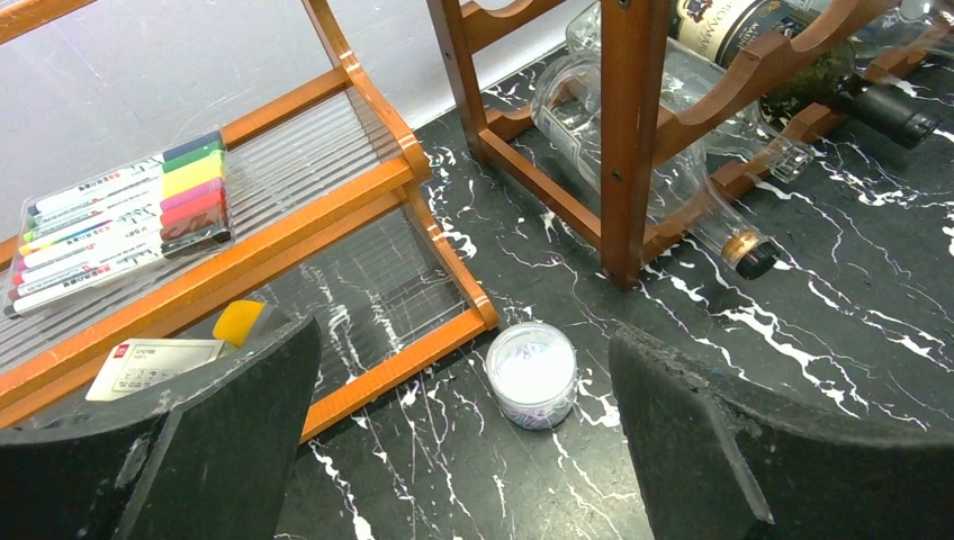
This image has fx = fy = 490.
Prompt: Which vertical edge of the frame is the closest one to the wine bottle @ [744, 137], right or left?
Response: right

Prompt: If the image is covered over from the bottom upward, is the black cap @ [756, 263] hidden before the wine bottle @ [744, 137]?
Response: yes

